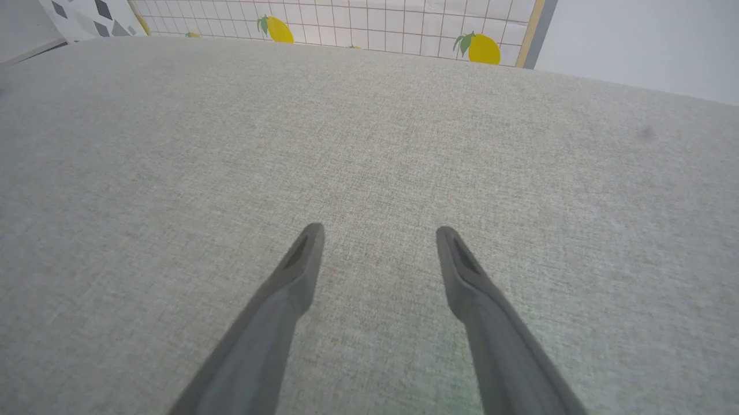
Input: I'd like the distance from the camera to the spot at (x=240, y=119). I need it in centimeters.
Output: about 20.0 cm
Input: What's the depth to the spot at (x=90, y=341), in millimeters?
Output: about 108 mm
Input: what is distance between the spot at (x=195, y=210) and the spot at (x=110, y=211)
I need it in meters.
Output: about 0.048 m
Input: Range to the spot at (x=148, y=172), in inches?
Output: about 6.5 in
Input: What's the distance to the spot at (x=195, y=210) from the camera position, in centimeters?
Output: about 14.5 cm
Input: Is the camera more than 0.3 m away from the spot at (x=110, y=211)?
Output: no
